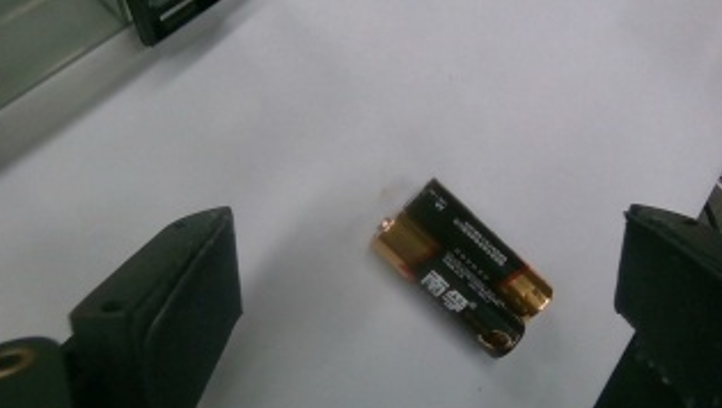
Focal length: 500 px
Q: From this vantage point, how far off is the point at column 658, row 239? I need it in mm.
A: 83 millimetres
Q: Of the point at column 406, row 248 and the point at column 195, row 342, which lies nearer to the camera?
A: the point at column 195, row 342
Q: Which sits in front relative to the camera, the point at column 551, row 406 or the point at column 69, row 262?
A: the point at column 69, row 262
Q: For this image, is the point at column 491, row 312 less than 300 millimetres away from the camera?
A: yep
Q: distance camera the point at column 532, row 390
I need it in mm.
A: 150 millimetres
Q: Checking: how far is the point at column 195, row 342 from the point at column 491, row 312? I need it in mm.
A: 85 millimetres
